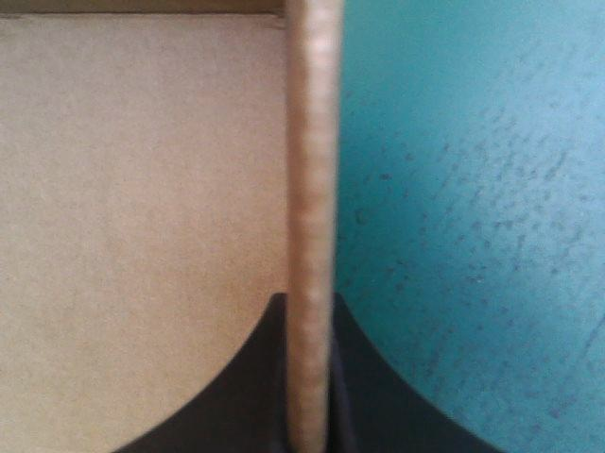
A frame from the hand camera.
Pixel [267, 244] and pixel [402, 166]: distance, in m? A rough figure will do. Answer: Best guess: 0.10 metres.
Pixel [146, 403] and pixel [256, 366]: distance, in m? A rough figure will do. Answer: Best guess: 0.13 metres.
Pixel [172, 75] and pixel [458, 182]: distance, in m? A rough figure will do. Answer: Best guess: 0.14 metres.
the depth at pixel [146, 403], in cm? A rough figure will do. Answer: 19 centimetres.
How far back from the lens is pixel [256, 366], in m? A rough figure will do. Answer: 0.08 metres from the camera.
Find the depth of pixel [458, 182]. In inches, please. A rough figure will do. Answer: 9 inches or so.
